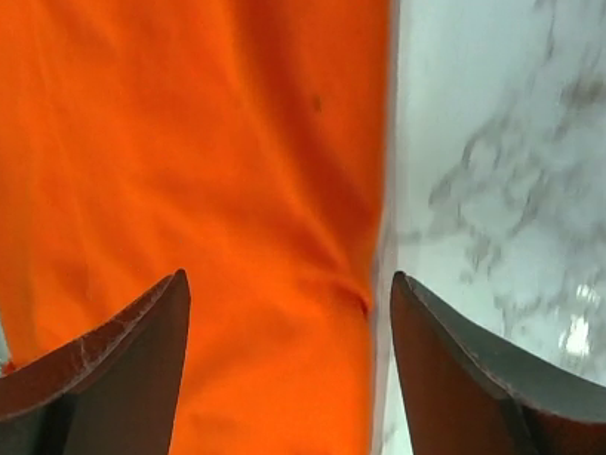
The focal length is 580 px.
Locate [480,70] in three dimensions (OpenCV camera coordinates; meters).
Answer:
(0.048, -0.042, 0.155)

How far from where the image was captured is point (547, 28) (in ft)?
0.475

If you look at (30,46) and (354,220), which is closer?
(354,220)

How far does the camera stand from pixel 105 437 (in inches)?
3.38

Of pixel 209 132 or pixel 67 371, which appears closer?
pixel 67 371

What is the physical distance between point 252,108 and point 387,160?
0.045m

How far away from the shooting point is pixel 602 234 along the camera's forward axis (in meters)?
0.159

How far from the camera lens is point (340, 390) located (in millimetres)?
208

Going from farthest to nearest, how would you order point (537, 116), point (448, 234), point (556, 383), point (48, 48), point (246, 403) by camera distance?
point (246, 403), point (48, 48), point (448, 234), point (537, 116), point (556, 383)

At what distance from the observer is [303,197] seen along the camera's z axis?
18.5cm

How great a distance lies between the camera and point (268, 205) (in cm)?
19.0

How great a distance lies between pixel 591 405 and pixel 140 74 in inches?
6.59

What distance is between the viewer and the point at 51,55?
20.5cm

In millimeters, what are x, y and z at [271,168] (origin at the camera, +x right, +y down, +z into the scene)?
(-10, -19, 185)

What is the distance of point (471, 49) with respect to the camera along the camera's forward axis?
0.154 metres

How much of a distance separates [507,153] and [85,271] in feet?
0.575

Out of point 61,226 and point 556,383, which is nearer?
point 556,383

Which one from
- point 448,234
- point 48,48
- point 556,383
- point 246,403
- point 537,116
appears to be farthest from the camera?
point 246,403

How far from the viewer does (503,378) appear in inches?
3.29

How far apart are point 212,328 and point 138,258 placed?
0.131ft

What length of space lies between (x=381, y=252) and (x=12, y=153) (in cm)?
15.8

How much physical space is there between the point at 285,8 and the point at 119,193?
0.097 metres

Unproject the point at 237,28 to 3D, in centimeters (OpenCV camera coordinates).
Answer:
(-2.0, -6.0, 17.1)
